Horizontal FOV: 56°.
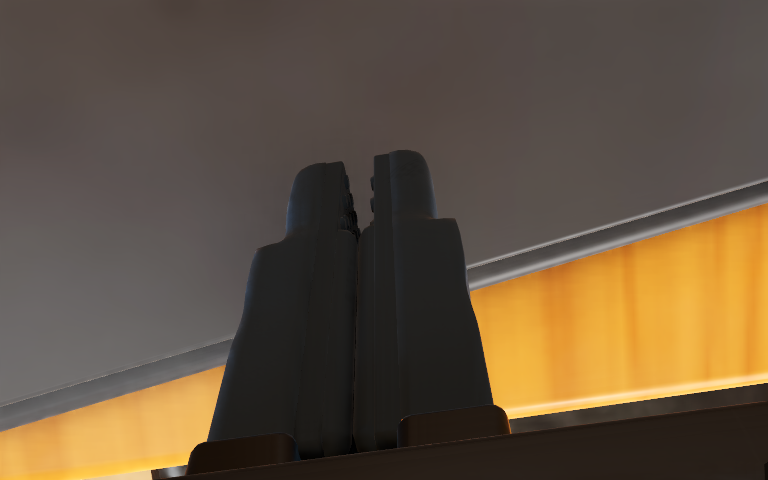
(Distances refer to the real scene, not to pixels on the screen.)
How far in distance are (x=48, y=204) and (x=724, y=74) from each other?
0.190m

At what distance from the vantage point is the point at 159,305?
192 millimetres

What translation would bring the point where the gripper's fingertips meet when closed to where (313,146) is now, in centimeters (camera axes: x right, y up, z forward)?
(-1.6, 2.0, 4.0)

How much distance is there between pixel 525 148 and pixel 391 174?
7.8 centimetres

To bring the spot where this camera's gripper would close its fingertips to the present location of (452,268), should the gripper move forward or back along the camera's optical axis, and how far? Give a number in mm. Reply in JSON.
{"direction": "back", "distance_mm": 46}

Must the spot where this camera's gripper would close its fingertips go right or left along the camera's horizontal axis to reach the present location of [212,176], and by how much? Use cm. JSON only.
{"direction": "left", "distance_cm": 4.2}

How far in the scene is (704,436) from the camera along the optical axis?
2.46 inches

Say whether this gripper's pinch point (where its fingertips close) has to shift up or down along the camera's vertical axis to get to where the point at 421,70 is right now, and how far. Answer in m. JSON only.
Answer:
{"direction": "up", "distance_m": 0.041}

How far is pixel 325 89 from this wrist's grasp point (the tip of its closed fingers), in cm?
5.3

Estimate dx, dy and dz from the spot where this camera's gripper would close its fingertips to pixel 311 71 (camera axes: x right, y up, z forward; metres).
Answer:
(-0.016, 0.039, 0.037)

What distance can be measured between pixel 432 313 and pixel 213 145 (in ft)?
0.360

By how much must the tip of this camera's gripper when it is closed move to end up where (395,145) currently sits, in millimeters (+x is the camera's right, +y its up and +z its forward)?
(6, 20, 43)

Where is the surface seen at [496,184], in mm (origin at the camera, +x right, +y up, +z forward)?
(32, 16, 202)

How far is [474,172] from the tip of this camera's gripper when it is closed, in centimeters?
5.7

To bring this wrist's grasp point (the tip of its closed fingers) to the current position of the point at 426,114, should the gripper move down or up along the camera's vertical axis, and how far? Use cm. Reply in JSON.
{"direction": "up", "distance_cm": 2.9}

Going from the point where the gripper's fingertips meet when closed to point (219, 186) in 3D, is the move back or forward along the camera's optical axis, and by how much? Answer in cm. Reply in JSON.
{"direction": "forward", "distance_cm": 3.7}

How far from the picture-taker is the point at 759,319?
0.820 feet

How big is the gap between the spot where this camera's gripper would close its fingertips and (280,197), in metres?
0.047

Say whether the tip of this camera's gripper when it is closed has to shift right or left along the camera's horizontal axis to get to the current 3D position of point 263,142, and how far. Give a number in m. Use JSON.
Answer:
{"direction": "left", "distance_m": 0.029}

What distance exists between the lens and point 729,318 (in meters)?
0.248
